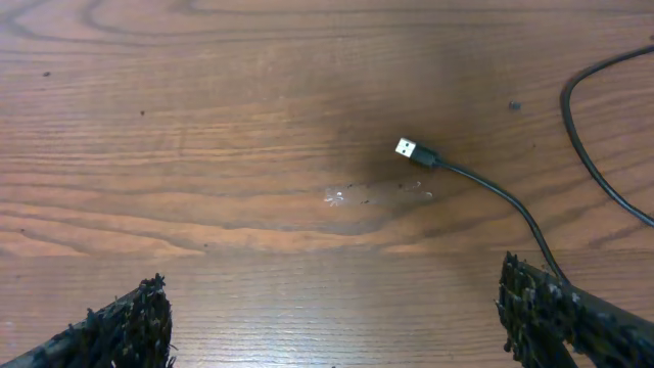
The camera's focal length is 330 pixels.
Which is nearer in depth, the spot at 54,161 or the spot at 387,202? The spot at 387,202.
Is it more than 65 centimetres from the camera to the spot at 132,195? Return a boolean. False
What's the range from the camera to the spot at 50,314 (cm)? 26.4 centimetres.
Has the spot at 229,129 got more than 70 centimetres of space between it and the camera? Return a boolean. False
Please tell me the depth of the spot at 297,153 as seen from the camera. Use cm. 27.6 centimetres.
The spot at 254,189 closer than 10 centimetres to the lens? Return a boolean. False
What is the direct line distance between the spot at 254,189 and the spot at 229,129 (cm)? 6.1 centimetres.
